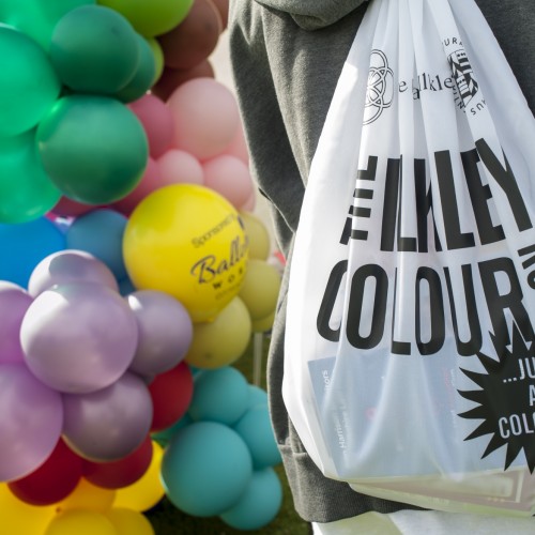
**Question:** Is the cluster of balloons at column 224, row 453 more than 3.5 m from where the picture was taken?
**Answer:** No

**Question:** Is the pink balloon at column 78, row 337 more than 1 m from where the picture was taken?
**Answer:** Yes

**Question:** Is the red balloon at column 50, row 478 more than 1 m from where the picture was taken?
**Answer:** Yes

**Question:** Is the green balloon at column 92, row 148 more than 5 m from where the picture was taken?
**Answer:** No

